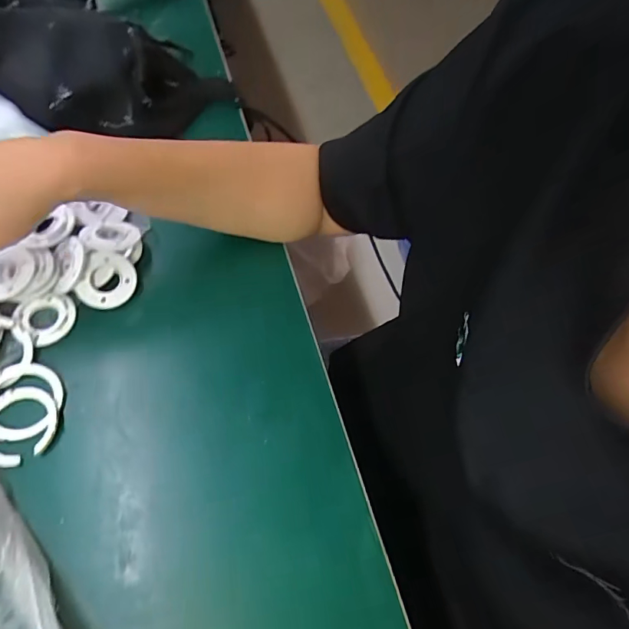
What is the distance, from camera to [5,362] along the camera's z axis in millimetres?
336

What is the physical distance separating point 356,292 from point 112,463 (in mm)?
947

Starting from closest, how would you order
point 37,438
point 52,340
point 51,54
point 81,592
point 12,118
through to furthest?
point 81,592
point 37,438
point 52,340
point 12,118
point 51,54

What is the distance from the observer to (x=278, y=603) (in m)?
0.29

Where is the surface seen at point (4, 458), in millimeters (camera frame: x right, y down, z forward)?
(-204, 95, 299)

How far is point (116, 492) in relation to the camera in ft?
0.97

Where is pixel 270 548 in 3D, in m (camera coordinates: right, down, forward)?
(-0.030, 0.158, 0.306)

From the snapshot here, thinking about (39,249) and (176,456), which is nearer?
(176,456)

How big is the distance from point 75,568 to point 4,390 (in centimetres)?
13.1

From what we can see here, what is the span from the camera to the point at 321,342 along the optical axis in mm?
1011

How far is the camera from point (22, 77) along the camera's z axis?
0.47 meters

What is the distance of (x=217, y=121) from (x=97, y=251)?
21.1 centimetres

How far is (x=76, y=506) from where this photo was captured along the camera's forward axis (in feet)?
0.95

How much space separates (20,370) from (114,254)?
10.8cm

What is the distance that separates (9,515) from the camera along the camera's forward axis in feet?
0.92

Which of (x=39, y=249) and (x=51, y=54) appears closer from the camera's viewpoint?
(x=39, y=249)

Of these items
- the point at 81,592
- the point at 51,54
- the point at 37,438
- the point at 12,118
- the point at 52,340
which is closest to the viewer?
the point at 81,592

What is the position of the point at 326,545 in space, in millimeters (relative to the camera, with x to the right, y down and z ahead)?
(8, 159, 313)

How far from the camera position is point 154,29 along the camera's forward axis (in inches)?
22.86

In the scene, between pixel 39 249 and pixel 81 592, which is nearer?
pixel 81 592

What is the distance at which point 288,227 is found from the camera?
0.38m

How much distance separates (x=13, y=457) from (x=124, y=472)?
7.3 centimetres

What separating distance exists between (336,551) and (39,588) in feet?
0.58
